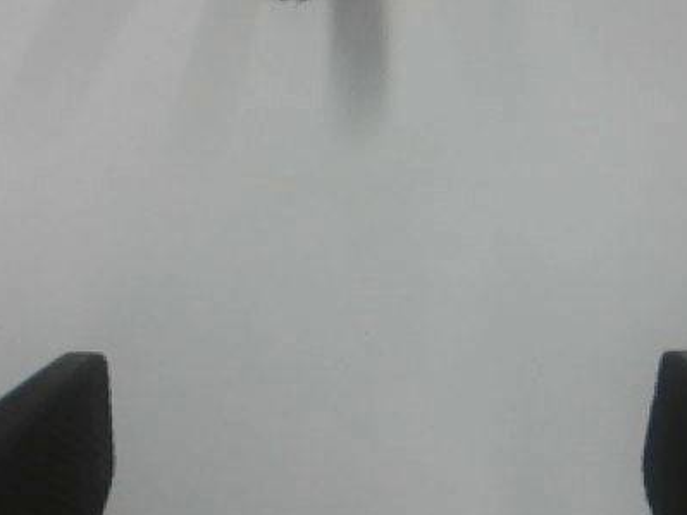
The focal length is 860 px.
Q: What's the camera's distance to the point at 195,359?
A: 38.4cm
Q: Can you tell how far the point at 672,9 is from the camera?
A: 47.0cm
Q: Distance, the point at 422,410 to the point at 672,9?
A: 27.6cm
